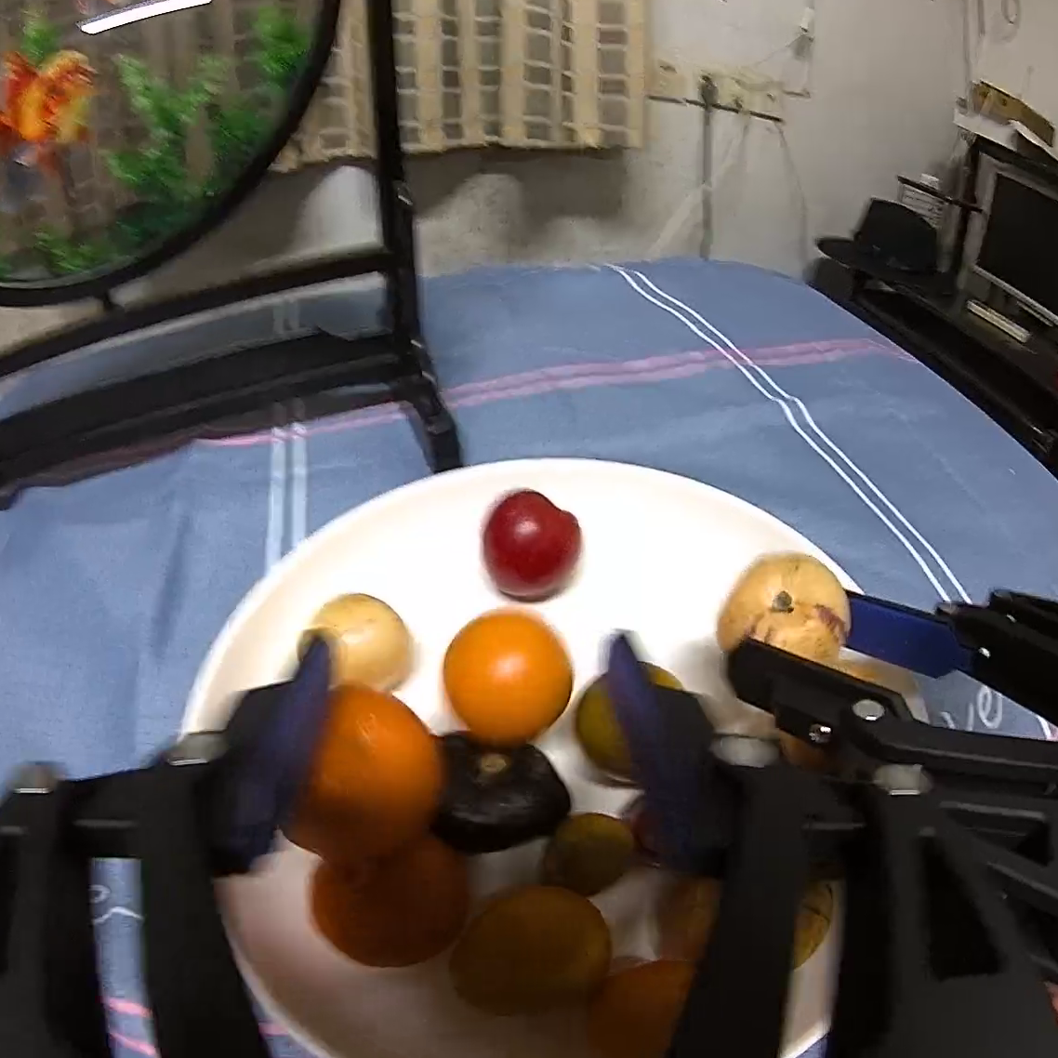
required jaw opening for the orange seen at (507, 675):
4 centimetres
width (the red plum seen at (530, 545)):
4 centimetres
camera range to the round goldfish panel seen at (86, 89):
19 centimetres
spatial distance the red plum seen at (530, 545) to the white plate seen at (412, 554):
5 centimetres
